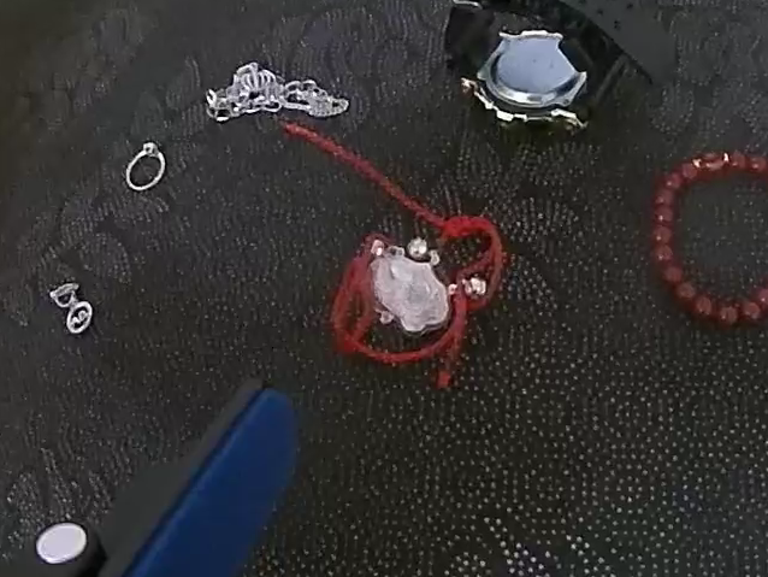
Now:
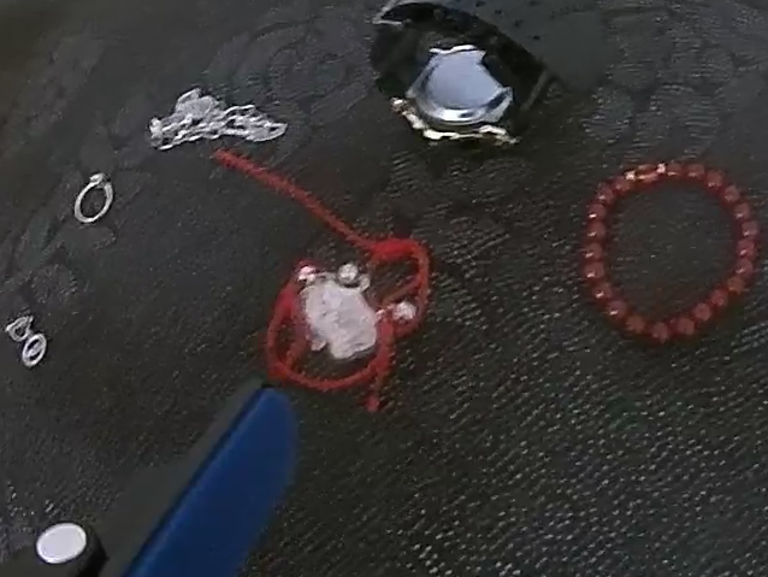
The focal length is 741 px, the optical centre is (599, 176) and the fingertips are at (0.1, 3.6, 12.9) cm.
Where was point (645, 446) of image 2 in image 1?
[713, 424]
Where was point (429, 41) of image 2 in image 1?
[499, 25]
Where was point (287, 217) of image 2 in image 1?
[351, 192]
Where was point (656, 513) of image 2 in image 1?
[723, 489]
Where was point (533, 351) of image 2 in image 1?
[604, 330]
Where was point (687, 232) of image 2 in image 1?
[750, 221]
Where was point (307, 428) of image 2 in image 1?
[373, 403]
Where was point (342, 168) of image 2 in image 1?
[407, 147]
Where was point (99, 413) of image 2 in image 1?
[148, 386]
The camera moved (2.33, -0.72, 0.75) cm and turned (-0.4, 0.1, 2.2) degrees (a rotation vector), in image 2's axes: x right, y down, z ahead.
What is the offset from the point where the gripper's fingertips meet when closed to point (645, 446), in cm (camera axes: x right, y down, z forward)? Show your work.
Same point in image 1: (713, 424)
Lens distortion: small
Without the rotation = (713, 424) rotated by (0.4, -0.1, -2.2) degrees = (721, 414)
Shift in x = 721 - 645 = 76 px
Pixels from centre = 721 - 599 = 122 px
Depth = (focal length * move right - pixels from centre * move ahead) / shift = (741 * 2.33 - 122 * 0.75) / 76 = (1726.53 - 91.5) / 76 = 1635.03 / 76 = 21.5 cm
Right of the camera: about 1.4 cm
Down from the camera: about 8.2 cm
Offset = (right, down, depth) - fingertips = (1.4, 8.2, 21.5) - (0.1, 3.6, 12.9) = (1.3, 4.6, 8.6) cm
Between the fingers? no
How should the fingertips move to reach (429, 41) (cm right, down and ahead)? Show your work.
Same point in image 1: (499, 25)
Lens distortion: small
Without the rotation = (499, 25) rotated by (0.4, -0.1, -2.2) degrees = (492, 24)
Shift in x = 492 - 429 = 63 px
Pixels from centre = 492 - 599 = -107 px
Depth = (focal length * move right - pixels from centre * move ahead) / shift = (741 * 2.33 - (-107) * 0.75) / 63 = (1726.53 - (-80.25)) / 63 = 1806.78 / 63 = 28.7 cm
Right of the camera: about -6.8 cm
Down from the camera: about -5.4 cm
Offset = (right, down, depth) - fingertips = (-6.8, -5.4, 28.7) - (0.1, 3.6, 12.9) = (-6.9, -9.0, 15.8) cm
Between the fingers? no
